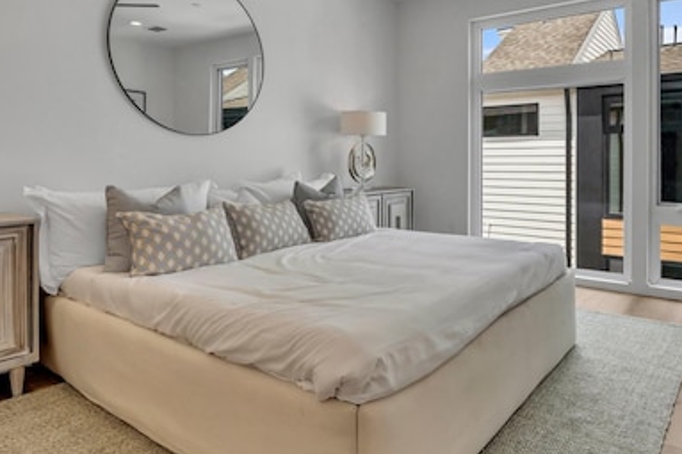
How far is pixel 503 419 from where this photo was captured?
2.01m

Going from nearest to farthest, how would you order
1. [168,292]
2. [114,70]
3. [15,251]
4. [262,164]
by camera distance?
[168,292], [15,251], [114,70], [262,164]

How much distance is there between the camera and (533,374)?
227 cm

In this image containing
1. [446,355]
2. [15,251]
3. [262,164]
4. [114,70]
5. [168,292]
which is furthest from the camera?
[262,164]

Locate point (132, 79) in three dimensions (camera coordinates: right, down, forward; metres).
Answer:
(-1.25, -0.92, 3.25)

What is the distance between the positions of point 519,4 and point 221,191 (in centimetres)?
307

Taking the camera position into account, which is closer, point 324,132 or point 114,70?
point 114,70

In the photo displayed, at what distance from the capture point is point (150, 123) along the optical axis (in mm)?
3361

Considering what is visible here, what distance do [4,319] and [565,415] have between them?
2.54 metres

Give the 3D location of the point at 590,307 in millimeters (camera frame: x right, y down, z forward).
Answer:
(1879, 602, 3554)

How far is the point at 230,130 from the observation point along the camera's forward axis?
3749 millimetres

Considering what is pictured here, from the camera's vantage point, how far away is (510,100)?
4541 millimetres

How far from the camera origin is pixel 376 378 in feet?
4.67

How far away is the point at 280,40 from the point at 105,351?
263 cm

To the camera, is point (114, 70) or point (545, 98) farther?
point (545, 98)

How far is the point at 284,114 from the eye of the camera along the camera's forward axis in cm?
408

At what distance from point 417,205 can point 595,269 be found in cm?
184

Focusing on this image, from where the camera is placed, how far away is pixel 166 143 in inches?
135

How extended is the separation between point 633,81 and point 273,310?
3.52 meters

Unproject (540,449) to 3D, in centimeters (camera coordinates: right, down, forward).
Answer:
(77, 85, 187)

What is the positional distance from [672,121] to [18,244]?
430 centimetres

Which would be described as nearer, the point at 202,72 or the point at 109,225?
the point at 109,225

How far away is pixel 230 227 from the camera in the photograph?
9.70 feet
